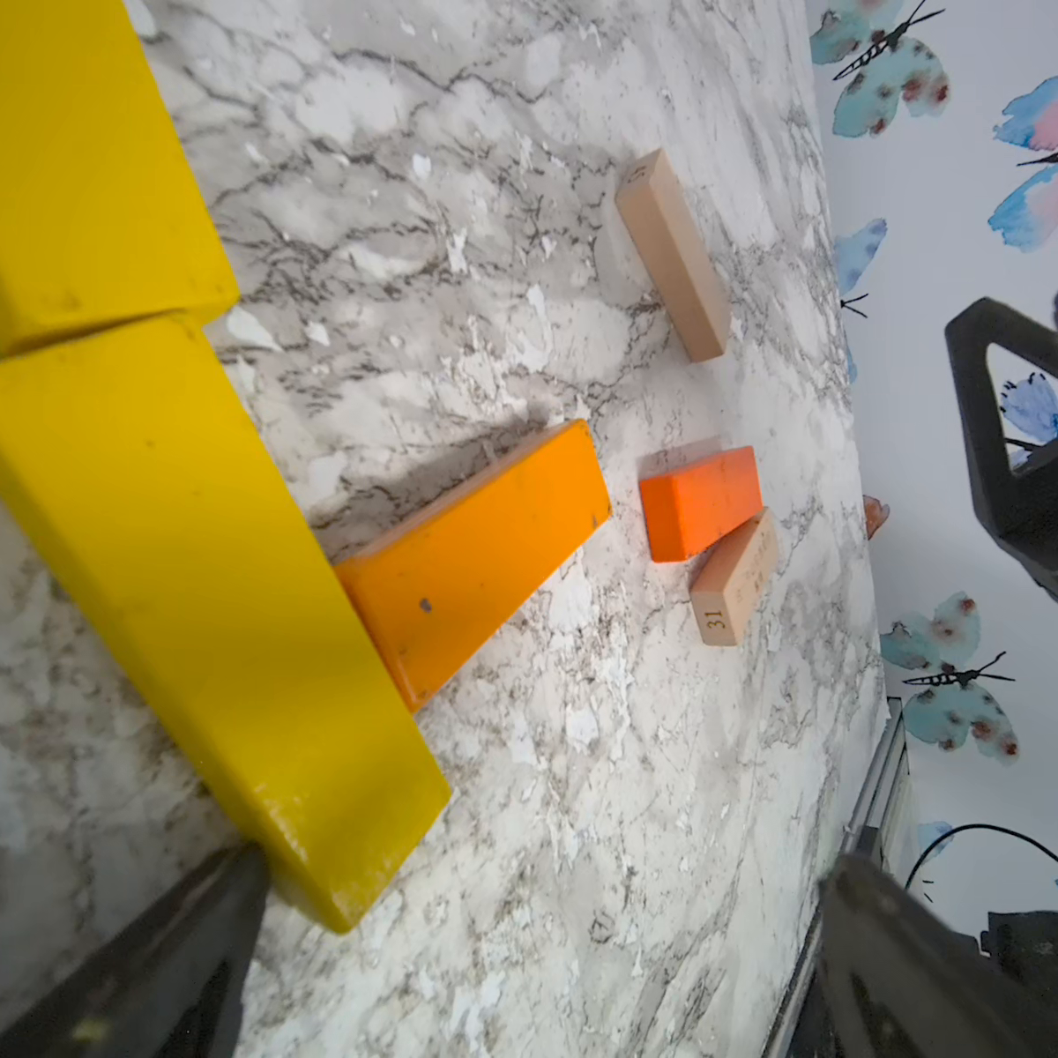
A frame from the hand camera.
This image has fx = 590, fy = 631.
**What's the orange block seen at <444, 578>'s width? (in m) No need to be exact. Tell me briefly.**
About 0.03 m across.

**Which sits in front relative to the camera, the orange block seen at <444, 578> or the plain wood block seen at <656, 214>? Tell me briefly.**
Looks like the orange block.

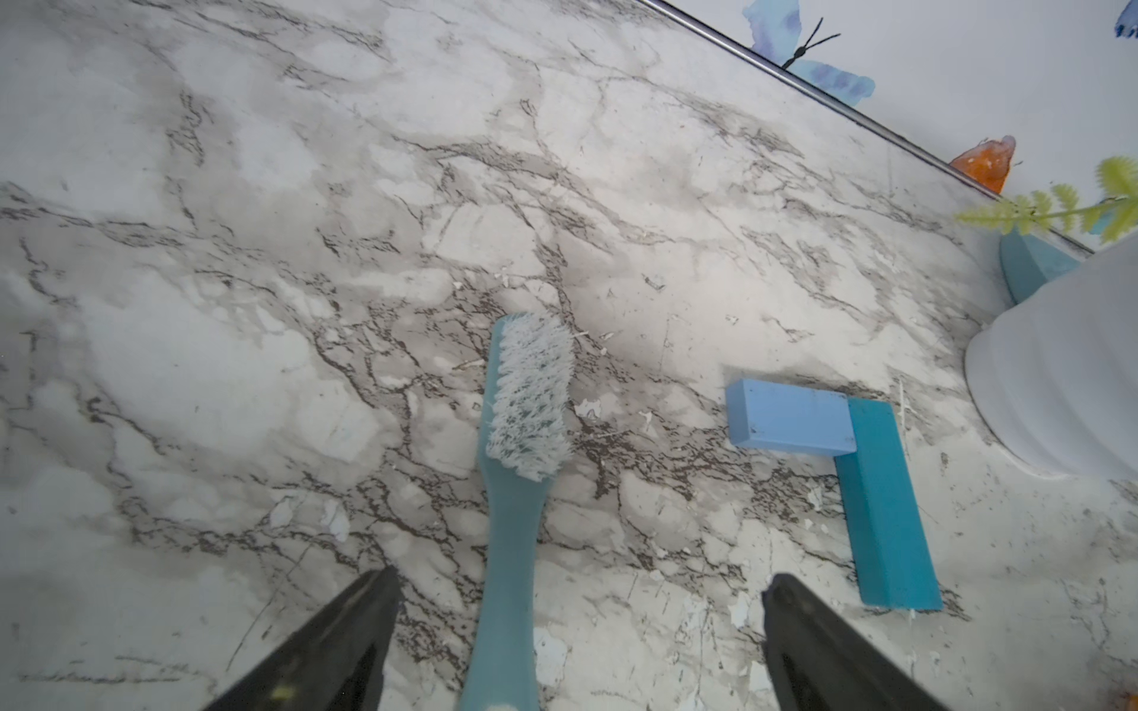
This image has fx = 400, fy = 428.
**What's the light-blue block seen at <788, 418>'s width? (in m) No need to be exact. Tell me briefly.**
About 0.03 m across.

